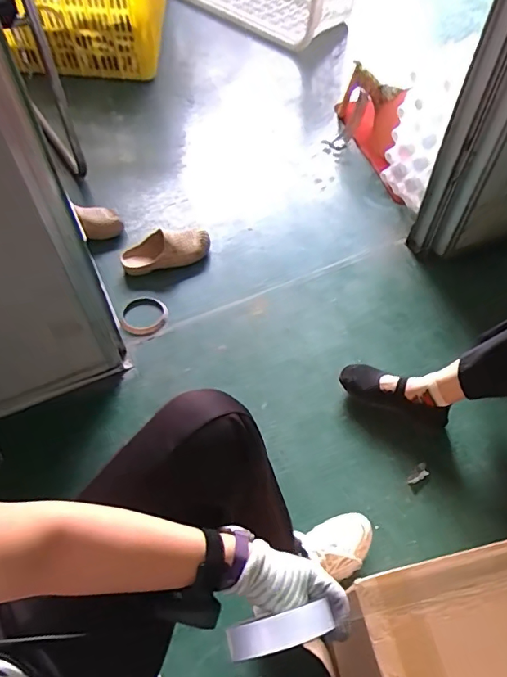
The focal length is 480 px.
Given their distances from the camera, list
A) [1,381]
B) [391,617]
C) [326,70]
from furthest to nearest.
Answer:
[326,70] > [1,381] > [391,617]

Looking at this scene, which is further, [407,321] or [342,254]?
[342,254]

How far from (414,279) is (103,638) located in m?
1.109

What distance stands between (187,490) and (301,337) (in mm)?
665

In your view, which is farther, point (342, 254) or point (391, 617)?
point (342, 254)

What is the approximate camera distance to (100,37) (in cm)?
200.0

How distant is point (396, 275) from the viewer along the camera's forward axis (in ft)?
4.238

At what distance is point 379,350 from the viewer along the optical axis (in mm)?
1168

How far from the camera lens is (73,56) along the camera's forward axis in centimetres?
214.3

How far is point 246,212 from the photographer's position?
4.862ft

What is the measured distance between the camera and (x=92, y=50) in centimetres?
208.2

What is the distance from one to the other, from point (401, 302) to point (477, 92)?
18.75 inches

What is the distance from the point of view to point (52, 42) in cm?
215.8

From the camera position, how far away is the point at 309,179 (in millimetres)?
1527

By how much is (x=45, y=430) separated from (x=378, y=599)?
0.829 meters

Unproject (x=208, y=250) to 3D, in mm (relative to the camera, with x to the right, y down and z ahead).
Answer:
(-115, -232, 1347)

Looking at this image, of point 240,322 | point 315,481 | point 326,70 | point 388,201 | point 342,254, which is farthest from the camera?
point 326,70

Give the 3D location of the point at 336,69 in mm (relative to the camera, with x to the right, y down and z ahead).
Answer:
(349, -1079, 2053)

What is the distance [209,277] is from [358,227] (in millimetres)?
461

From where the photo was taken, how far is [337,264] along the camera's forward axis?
132.0 centimetres

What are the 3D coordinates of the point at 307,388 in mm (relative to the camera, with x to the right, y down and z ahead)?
(130, 120, 1096)

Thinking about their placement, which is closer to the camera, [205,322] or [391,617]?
[391,617]

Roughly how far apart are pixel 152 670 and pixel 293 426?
597 mm
